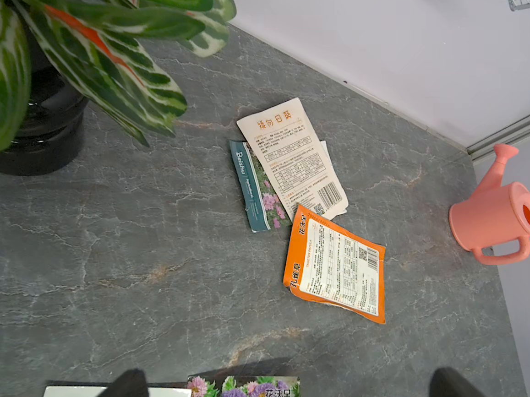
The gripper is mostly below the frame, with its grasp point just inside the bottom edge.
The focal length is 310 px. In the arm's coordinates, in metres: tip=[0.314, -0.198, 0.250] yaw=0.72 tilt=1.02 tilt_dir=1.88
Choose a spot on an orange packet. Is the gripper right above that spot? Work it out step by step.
Orange packet: pixel (335, 263)
Where the gripper would land: (139, 372)
Offset right in the picture ≈ 0.228 m
Offset up in the picture ≈ 0.123 m
Picture right, in the arm's axes = (cos(yaw), sin(yaw)) = (cos(0.72), sin(0.72)) = (0.752, 0.659)
Picture up, in the arm's axes = (-sin(yaw), cos(yaw)) = (-0.659, 0.752)
Move = offset right × picture right + offset up × picture up = 0.228 × (0.752, 0.659) + 0.123 × (-0.659, 0.752) = (0.090, 0.243) m
New position = tip + move = (0.314, -0.198) + (0.090, 0.243) = (0.404, 0.045) m
Length of the move = √(0.090² + 0.243²) = 0.259 m
Lined up (within 0.02 m)? 0.259 ≥ 0.02, so no
